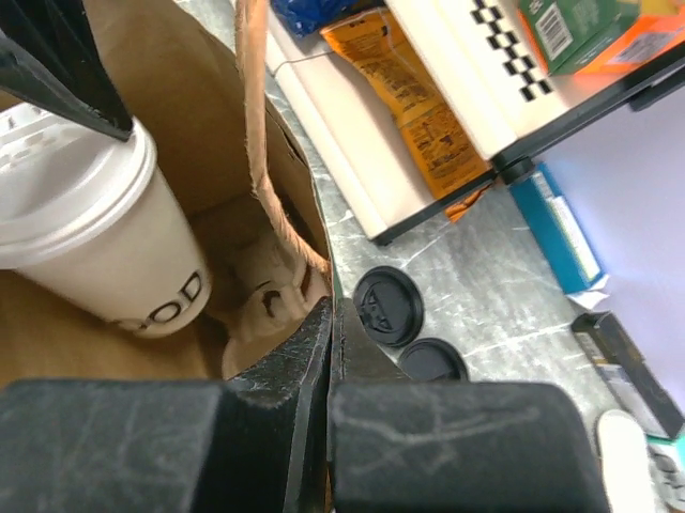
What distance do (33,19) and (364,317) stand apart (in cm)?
38.1

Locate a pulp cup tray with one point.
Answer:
[268,300]

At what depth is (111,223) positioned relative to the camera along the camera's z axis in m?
0.171

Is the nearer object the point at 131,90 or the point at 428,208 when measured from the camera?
the point at 131,90

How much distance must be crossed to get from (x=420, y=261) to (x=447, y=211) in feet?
0.230

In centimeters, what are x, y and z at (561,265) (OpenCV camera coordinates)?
(29.8, 1.6, 59.2)

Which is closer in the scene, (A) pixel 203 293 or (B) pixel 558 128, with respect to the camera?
(A) pixel 203 293

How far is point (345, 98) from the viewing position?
51.2 centimetres

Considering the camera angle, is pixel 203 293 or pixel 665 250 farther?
pixel 665 250

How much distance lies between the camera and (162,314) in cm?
24.1

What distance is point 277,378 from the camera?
0.078 metres

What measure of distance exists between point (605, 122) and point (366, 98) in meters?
0.302

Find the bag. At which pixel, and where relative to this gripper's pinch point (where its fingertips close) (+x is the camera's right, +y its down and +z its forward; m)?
(182, 96), offset (-0.087, -0.105, 0.080)

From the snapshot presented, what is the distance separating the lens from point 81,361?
0.224 metres

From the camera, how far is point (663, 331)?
55.3cm

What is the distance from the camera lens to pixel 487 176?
451mm

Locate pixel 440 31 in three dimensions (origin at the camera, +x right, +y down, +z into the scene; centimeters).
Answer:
(6.6, -16.4, 30.7)

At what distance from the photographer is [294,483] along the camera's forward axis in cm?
6.5

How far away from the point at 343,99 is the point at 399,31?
0.107 meters
